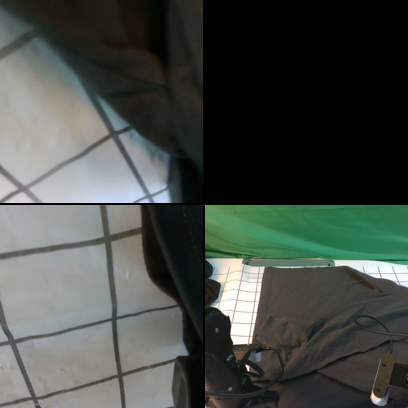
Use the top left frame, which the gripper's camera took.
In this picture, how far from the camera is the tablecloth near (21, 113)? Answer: approx. 8.5 centimetres
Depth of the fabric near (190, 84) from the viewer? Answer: approx. 8.6 centimetres
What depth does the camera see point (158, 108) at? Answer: approx. 9.1 centimetres
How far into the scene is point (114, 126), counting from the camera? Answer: approx. 10.1 centimetres
